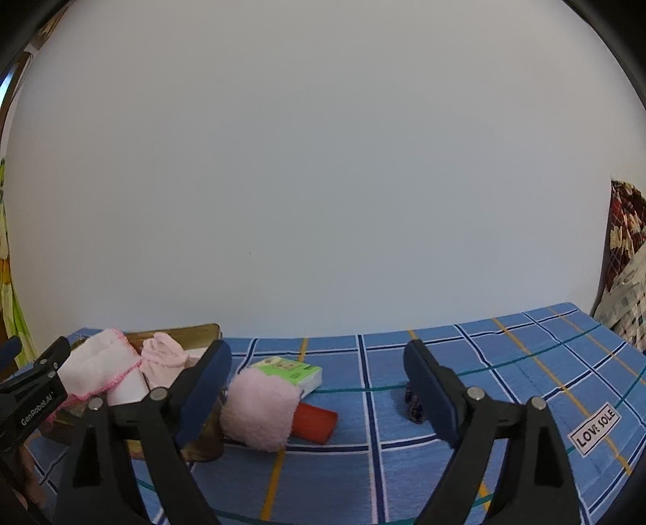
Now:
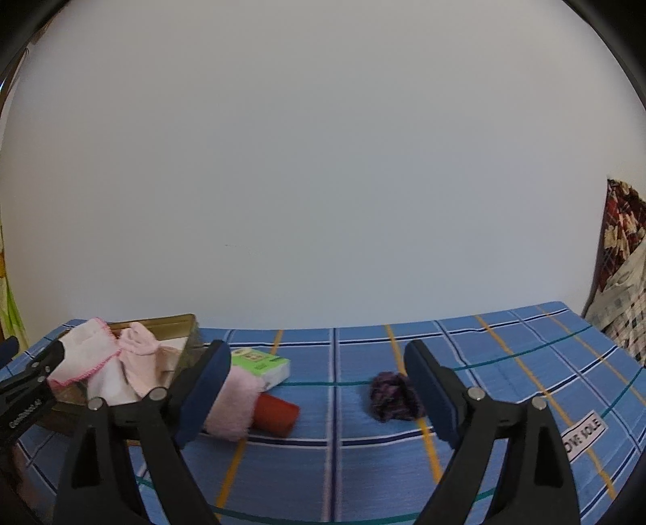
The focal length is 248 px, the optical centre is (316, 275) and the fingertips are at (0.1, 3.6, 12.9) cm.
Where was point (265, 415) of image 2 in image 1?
[304, 424]
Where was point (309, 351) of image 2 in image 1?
[338, 358]
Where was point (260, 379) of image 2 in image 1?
[297, 388]
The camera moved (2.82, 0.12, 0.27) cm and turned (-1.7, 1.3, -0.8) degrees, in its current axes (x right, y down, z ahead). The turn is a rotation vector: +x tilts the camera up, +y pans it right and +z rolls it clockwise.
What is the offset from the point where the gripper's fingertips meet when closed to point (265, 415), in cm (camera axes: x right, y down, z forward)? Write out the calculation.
Match in image 1: (304, 424)
Lens distortion: too large to triangulate
Estimated depth ≈ 18.4 cm
Right of the camera ≈ -4.4 cm
Down from the camera ≈ 12.0 cm
From the fingertips = (right, down, depth) − fingertips = (-4.4, 12.0, 18.4) − (0.1, 3.6, 12.9) = (-4.5, 8.4, 5.5) cm
Between the fingers? no
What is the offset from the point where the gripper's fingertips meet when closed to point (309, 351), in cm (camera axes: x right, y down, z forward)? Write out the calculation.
Match in image 1: (338, 358)
Lens distortion: small
Corrected for the turn = (338, 358) rotated by (1.7, -1.3, 0.8) degrees = (331, 350)
Parallax in x = 331 − 309 = 22 px
Pixels from centre = 331 − 316 = 15 px
Depth = (focal length × move right − pixels from centre × move ahead) ÷ parallax = (248 × 2.82 − 15 × 0.27) ÷ 22 = (699.36 − 4.05) ÷ 22 = 695.31 ÷ 22 = 31.6 cm
Right of the camera ≈ -0.9 cm
Down from the camera ≈ 10.0 cm
From the fingertips = (right, down, depth) − fingertips = (-0.9, 10.0, 31.6) − (0.1, 3.6, 12.9) = (-1.0, 6.4, 18.7) cm
Between the fingers? no
